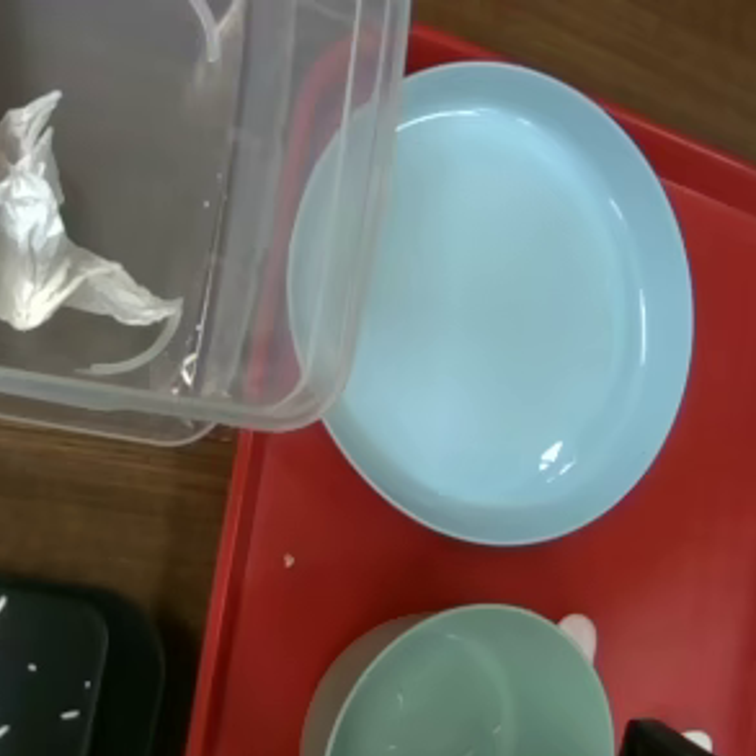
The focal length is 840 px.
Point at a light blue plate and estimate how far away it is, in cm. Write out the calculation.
Pixel: (499, 416)
Opposite edges: (472, 541), (577, 94)
Size in the image = √((577 - 472)² + (541 - 94)²) = 459 px
True size ≈ 18.3 cm
Depth = focal length · true size / size in the image = 840 · 18.3 / 459 = 33.5 cm
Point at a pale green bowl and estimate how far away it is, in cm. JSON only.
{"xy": [460, 749], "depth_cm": 33.4}
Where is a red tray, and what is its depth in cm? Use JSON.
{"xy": [690, 576], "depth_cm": 38.2}
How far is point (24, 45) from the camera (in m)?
0.276
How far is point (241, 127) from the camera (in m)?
0.300
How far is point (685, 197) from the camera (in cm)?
37.9
